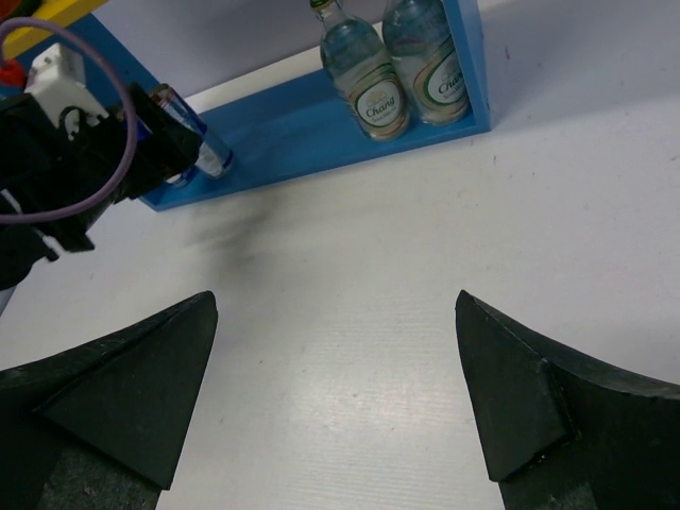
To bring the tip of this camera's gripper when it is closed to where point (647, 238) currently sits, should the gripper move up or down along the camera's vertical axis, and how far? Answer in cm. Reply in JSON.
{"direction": "up", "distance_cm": 3.0}

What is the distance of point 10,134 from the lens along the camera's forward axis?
320 millimetres

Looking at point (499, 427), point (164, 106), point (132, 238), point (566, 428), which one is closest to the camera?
point (566, 428)

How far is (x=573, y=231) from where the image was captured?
0.352 metres

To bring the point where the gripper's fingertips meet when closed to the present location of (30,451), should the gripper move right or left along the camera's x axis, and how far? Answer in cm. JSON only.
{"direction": "left", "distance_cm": 4.5}

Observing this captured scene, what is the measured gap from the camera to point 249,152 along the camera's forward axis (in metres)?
0.605

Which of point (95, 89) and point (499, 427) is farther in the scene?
point (95, 89)

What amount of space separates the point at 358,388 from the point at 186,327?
0.892ft

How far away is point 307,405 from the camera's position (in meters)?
0.384

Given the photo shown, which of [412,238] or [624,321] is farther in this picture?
[412,238]

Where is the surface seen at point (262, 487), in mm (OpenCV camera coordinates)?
(-75, 206, 365)

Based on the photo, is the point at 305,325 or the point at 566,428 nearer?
the point at 566,428

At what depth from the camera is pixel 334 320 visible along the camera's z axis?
41.6cm

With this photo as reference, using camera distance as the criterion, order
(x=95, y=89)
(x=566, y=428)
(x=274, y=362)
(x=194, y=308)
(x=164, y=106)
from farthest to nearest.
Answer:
(x=95, y=89)
(x=164, y=106)
(x=274, y=362)
(x=194, y=308)
(x=566, y=428)

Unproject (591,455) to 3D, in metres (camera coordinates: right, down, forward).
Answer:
(0.038, 0.032, 0.064)

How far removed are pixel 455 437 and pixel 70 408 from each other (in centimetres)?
29.8

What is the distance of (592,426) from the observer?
6.4cm

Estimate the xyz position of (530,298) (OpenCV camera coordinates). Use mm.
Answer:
(150, 37, 342)

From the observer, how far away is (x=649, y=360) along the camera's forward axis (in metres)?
0.286

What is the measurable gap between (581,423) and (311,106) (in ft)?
1.911

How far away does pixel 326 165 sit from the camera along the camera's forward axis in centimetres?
52.0

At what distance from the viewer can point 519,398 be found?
9.2 cm

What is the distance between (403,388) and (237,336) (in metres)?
0.202

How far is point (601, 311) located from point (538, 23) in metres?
0.363

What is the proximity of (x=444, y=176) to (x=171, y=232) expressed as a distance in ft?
1.324

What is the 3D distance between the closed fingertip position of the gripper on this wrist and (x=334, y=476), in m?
0.255

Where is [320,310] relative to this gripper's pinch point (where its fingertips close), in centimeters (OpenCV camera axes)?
(-2.3, 4.1, 28.0)
